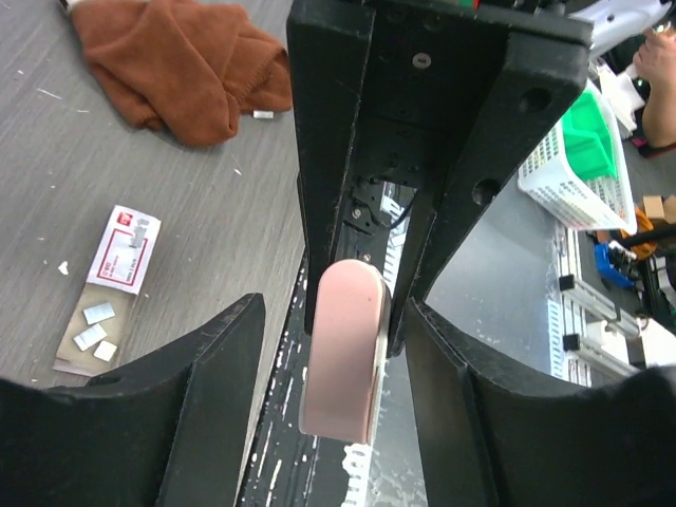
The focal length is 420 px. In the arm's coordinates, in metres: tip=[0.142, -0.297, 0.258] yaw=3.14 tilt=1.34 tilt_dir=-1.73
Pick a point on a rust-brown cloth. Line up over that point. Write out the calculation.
Rust-brown cloth: pixel (180, 63)
Spot straight below the gripper: (331, 302)
Offset right in the image ≈ -0.048 m
Offset up in the image ≈ 0.262 m
Image right, in the arm's axes = (cos(yaw), sin(yaw)) = (cos(3.14), sin(3.14)) = (-1.000, 0.002)
Image up, in the arm's axes = (-sin(yaw), cos(yaw)) = (-0.002, -1.000)
Move = offset right * image right + offset up * image up = -0.048 * (-1.000, 0.002) + 0.262 * (-0.002, -1.000) = (0.047, -0.262) m
Goal = tip + move = (0.142, -0.297) + (0.047, -0.262) = (0.189, -0.559) m
Distance to move = sqrt(0.047^2 + (-0.262)^2) = 0.266 m
Lined up before the move (within 0.02 m)? 0.266 >= 0.02, so no
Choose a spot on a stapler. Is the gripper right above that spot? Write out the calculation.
Stapler: pixel (343, 349)
Spot straight below the gripper: (331, 302)
Offset right in the image ≈ 0.001 m
Offset up in the image ≈ -0.018 m
Image right, in the arm's axes = (cos(yaw), sin(yaw)) = (cos(3.14), sin(3.14)) = (-1.000, 0.002)
Image up, in the arm's axes = (-sin(yaw), cos(yaw)) = (-0.002, -1.000)
Move = offset right * image right + offset up * image up = 0.001 * (-1.000, 0.002) + (-0.018) * (-0.002, -1.000) = (-0.001, 0.018) m
Goal = tip + move = (0.142, -0.297) + (-0.001, 0.018) = (0.141, -0.279) m
Distance to move = sqrt((-0.001)^2 + 0.018^2) = 0.018 m
Lined up (within 0.02 m)? 0.018 < 0.02, so yes
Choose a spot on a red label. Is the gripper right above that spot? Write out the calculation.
Red label: pixel (125, 248)
Spot straight below the gripper: (331, 302)
Offset right in the image ≈ -0.054 m
Offset up in the image ≈ 0.093 m
Image right, in the arm's axes = (cos(yaw), sin(yaw)) = (cos(3.14), sin(3.14)) = (-1.000, 0.002)
Image up, in the arm's axes = (-sin(yaw), cos(yaw)) = (-0.002, -1.000)
Move = offset right * image right + offset up * image up = -0.054 * (-1.000, 0.002) + 0.093 * (-0.002, -1.000) = (0.054, -0.093) m
Goal = tip + move = (0.142, -0.297) + (0.054, -0.093) = (0.196, -0.390) m
Distance to move = sqrt(0.054^2 + (-0.093)^2) = 0.108 m
Lined up (within 0.02 m)? 0.108 >= 0.02, so no
